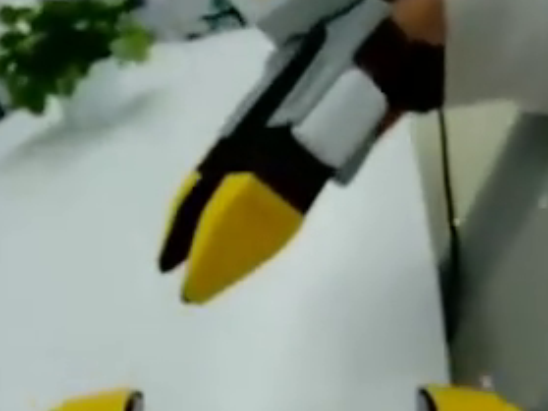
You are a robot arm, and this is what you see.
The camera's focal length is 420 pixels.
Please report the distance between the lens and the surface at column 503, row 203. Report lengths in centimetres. I'd estimate 25.4 centimetres.
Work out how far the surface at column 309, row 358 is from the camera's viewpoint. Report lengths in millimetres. That's 246 millimetres.
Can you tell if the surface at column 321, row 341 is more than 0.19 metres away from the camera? Yes
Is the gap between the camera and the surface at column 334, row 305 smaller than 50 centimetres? Yes
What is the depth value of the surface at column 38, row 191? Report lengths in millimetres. 551 millimetres from the camera.
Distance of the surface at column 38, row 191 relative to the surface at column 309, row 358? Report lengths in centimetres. 49.5 centimetres
